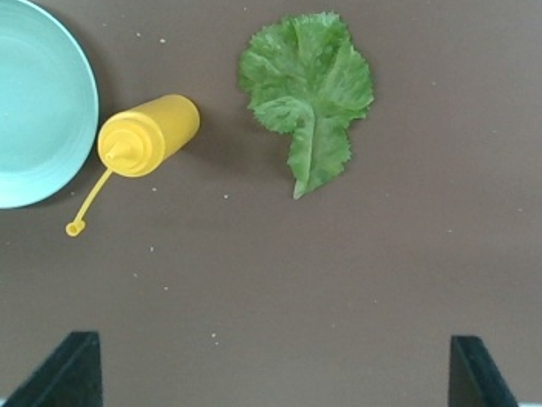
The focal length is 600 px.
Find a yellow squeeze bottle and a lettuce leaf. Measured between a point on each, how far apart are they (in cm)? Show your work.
Yellow squeeze bottle: at (140, 137), depth ≈ 40.9 cm
Lettuce leaf: at (304, 77), depth ≈ 54.4 cm
Difference in the image plane ≈ 12.2 cm
Depth difference = 54.4 − 40.9 = 13.5 cm
Total distance = √(difference in the image plane² + depth difference²) = √(12.2² + 13.5²) = 18.2 cm
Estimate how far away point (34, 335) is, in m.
0.600
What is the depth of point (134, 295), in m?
0.592
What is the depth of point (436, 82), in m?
0.553
